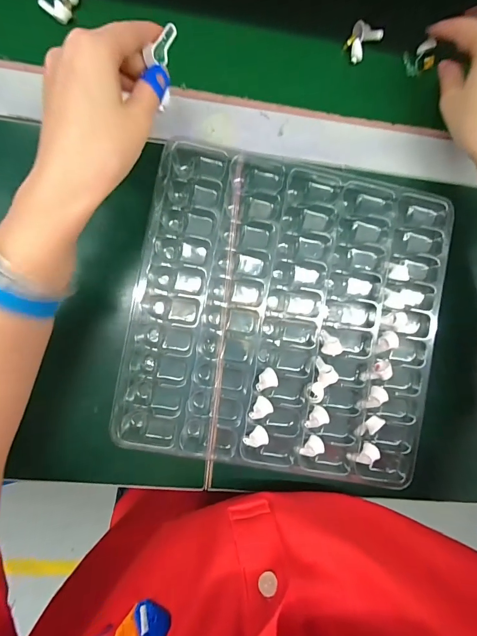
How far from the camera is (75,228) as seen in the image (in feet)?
0.654

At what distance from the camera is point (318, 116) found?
311 mm

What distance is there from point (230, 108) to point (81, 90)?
15.4 cm

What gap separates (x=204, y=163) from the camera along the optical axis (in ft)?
0.931

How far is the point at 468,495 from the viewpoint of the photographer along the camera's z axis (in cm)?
31.2

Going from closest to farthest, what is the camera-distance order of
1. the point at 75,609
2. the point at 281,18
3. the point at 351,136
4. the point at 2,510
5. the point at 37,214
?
the point at 37,214 → the point at 75,609 → the point at 351,136 → the point at 281,18 → the point at 2,510

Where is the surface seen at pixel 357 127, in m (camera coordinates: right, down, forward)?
(0.111, -0.178, 0.318)

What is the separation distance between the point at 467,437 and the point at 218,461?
238 mm

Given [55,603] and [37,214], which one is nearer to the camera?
[37,214]

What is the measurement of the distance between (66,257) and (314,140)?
243mm

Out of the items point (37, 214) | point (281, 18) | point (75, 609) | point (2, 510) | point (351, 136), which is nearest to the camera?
point (37, 214)

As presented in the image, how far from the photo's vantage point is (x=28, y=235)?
0.190m

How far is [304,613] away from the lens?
191 mm

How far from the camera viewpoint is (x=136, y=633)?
17.7cm

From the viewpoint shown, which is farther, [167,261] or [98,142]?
[167,261]

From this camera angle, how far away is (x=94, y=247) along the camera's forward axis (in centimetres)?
33.1

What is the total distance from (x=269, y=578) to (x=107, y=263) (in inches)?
11.60

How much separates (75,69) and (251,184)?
0.488 ft

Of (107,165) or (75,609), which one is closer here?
(107,165)

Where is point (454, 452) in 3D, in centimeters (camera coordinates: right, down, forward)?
(20.5, 12.7, 32.2)

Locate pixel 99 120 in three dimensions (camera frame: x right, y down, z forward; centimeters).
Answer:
(-7.7, -11.0, 18.9)

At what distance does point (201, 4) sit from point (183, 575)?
0.602 metres

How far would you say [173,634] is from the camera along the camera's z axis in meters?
0.176
